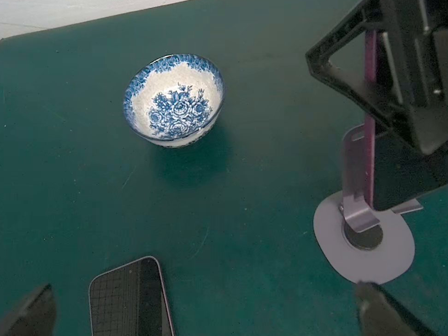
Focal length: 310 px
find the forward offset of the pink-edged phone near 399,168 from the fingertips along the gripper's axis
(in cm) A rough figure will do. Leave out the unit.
9

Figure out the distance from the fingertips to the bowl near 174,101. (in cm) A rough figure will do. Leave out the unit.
32

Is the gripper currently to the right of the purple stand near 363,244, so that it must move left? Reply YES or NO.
NO

